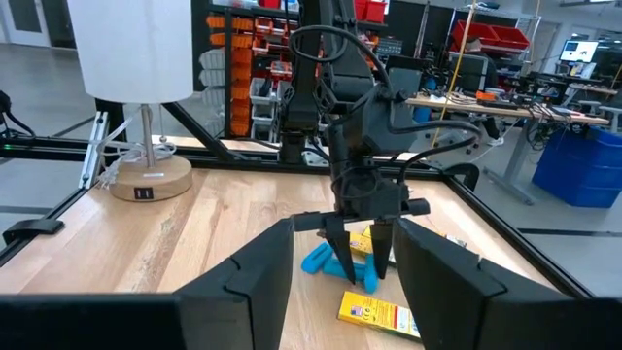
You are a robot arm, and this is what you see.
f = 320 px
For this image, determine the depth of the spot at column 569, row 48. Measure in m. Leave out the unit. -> 4.41
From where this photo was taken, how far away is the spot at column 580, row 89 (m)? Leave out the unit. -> 4.25
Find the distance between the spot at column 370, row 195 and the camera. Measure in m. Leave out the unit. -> 0.34
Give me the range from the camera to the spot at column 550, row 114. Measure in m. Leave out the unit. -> 2.41
